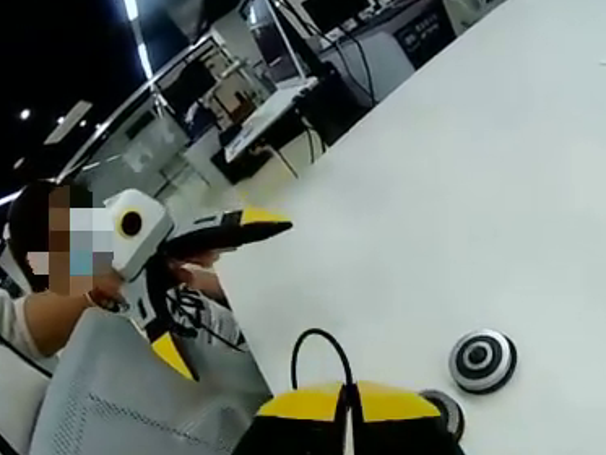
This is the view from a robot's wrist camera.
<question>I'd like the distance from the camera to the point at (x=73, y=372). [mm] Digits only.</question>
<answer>224</answer>
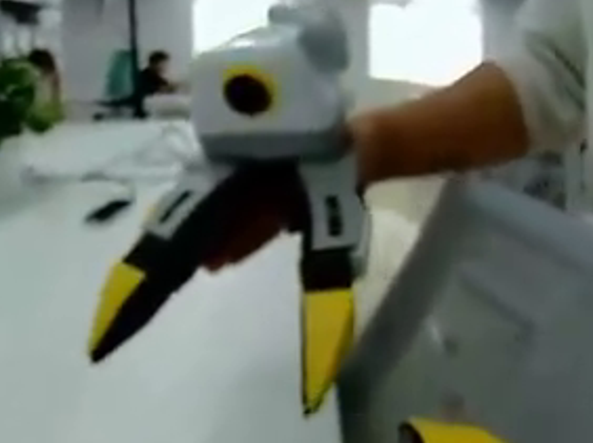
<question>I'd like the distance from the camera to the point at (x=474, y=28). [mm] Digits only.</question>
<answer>4967</answer>
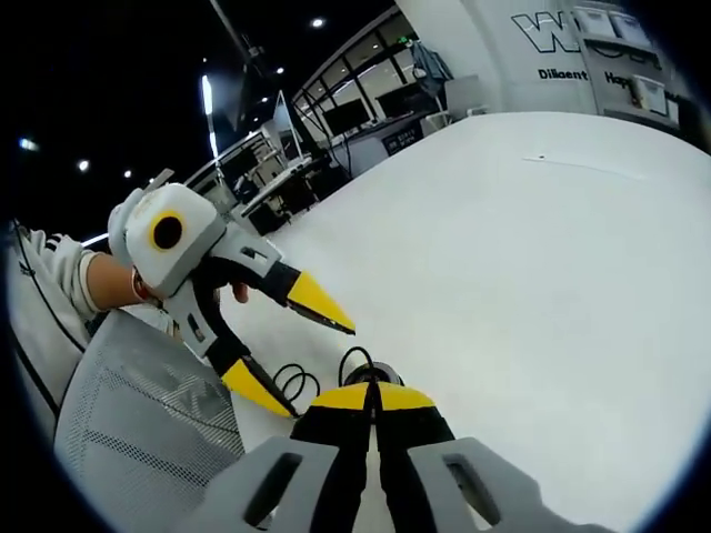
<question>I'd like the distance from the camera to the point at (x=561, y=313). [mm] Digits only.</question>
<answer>127</answer>
